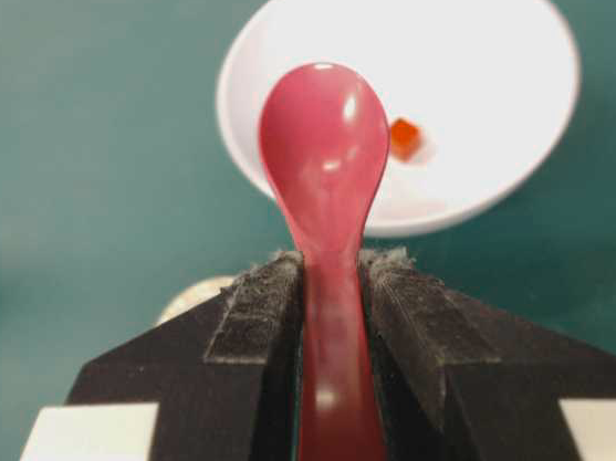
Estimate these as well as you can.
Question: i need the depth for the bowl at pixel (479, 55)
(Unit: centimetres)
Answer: 35.9 centimetres.

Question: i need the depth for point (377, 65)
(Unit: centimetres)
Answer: 37.7 centimetres.

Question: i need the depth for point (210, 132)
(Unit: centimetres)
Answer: 39.8 centimetres.

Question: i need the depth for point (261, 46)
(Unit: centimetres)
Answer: 34.8 centimetres.

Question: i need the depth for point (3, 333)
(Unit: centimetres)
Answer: 35.3 centimetres.

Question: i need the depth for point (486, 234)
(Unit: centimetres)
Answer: 34.2 centimetres.

